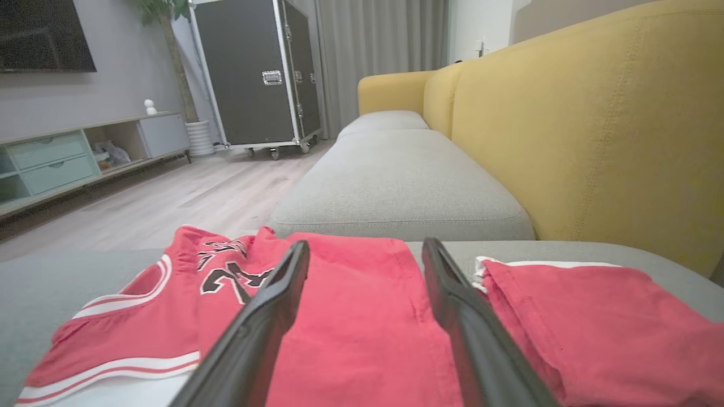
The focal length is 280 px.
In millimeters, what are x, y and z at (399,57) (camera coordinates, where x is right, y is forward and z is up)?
(403, 3031, 1846)

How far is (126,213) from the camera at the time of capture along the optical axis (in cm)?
159.1

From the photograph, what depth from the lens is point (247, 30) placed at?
210.8 cm

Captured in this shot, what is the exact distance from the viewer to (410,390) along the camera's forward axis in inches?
6.95

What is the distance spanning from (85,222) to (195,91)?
2106mm

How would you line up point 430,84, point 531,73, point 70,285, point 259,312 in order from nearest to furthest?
point 259,312 < point 70,285 < point 531,73 < point 430,84

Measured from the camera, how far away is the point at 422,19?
2874 mm

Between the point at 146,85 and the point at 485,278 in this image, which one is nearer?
the point at 485,278

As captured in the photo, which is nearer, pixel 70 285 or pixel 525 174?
pixel 70 285

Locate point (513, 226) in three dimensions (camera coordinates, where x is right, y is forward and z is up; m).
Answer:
(0.287, 0.527, -0.002)

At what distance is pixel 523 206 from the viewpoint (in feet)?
1.99

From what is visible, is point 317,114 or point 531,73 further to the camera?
point 317,114

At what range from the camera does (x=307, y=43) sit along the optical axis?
2.73 meters

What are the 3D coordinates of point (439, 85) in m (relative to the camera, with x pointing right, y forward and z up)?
(0.455, 1.640, 0.830)

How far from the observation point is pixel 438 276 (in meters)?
0.09

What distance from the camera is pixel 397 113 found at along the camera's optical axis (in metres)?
2.19

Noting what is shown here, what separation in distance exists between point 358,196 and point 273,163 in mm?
2102

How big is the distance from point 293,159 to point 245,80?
728 millimetres

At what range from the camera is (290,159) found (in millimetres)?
2562

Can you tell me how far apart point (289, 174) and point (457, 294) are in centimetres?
214.5

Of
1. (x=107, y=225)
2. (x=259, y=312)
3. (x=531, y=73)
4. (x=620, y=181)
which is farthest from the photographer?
(x=107, y=225)

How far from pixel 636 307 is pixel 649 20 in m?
0.42

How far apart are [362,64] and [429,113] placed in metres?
1.50
